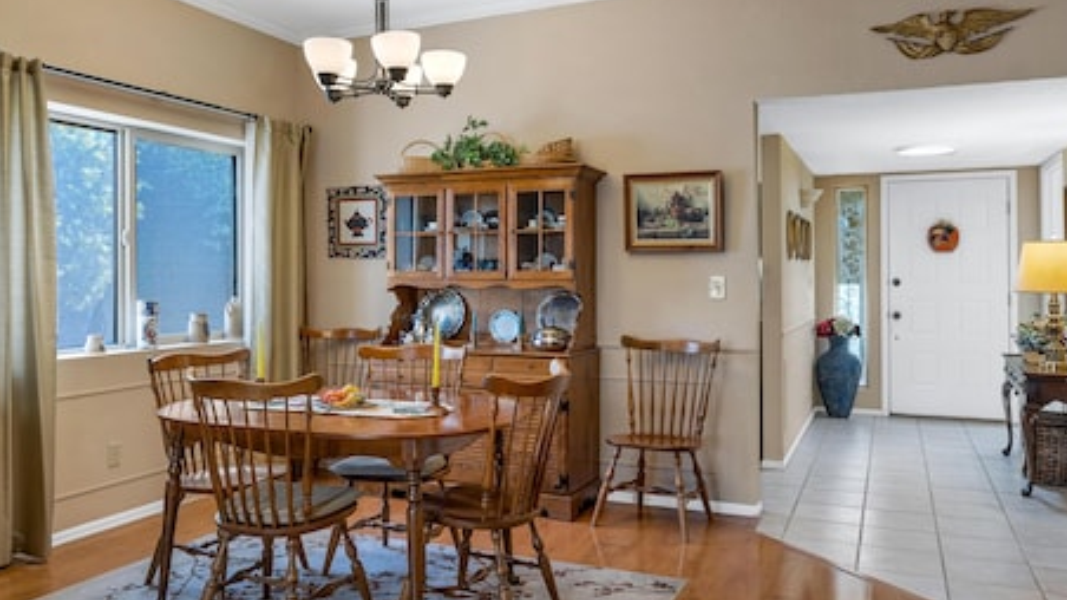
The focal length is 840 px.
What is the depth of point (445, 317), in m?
5.07
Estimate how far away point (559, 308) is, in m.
4.82
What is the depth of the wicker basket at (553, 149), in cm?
470.7
